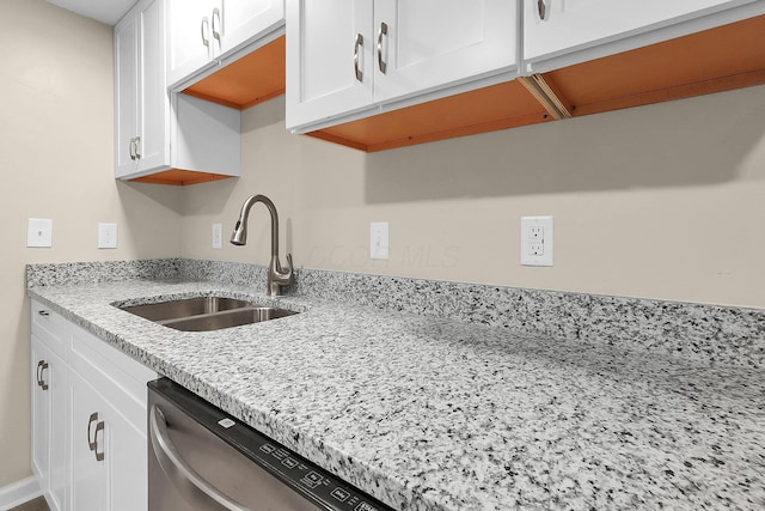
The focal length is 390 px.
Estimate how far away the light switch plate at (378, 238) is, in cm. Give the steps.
Edges: (379, 222), (379, 259)
Real size ≈ 12.3 cm
Size in the image = 259 - 222 = 37 px
Distance from the camera = focal length * real size / size in the image = 390 * 12.3 / 37 = 129.6 cm
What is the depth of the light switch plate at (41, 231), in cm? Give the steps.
Edges: (39, 218), (39, 248)
Real size ≈ 13.5 cm
Size in the image = 248 - 218 = 30 px
Distance from the camera = focal length * real size / size in the image = 390 * 13.5 / 30 = 175.5 cm
